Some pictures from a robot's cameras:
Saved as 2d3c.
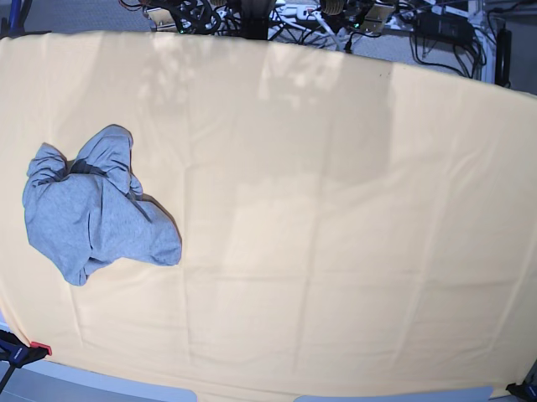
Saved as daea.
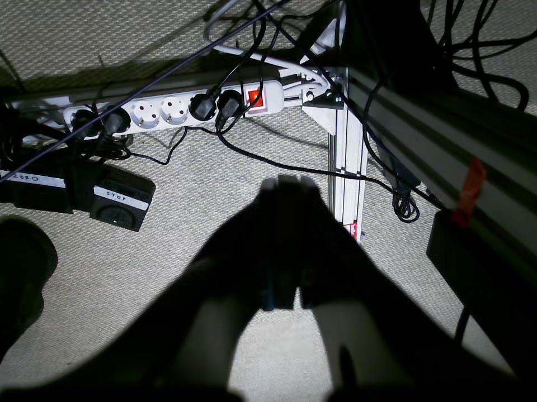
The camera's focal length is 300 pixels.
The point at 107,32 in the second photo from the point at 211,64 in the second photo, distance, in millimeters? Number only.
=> 157
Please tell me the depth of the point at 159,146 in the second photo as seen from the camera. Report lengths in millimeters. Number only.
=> 503
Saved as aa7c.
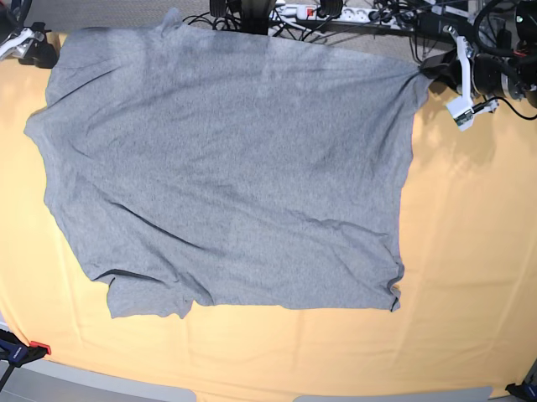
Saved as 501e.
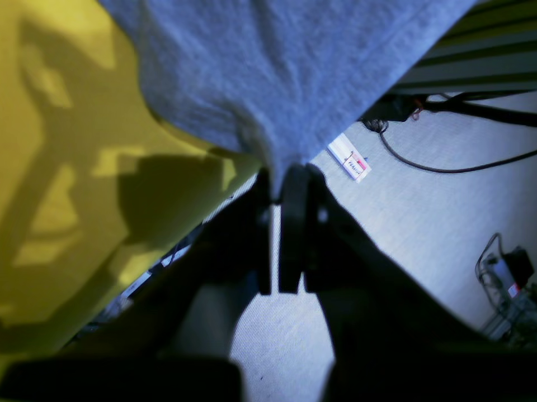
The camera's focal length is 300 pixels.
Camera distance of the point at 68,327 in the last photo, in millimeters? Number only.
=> 144
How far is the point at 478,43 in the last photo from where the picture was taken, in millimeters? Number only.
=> 283
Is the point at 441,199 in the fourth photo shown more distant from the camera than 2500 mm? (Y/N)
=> N
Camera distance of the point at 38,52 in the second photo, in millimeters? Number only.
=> 454
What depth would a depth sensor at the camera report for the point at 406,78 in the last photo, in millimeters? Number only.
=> 377
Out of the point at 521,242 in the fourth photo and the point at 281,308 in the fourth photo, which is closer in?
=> point at 281,308 in the fourth photo
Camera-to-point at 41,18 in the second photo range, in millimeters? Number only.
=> 431
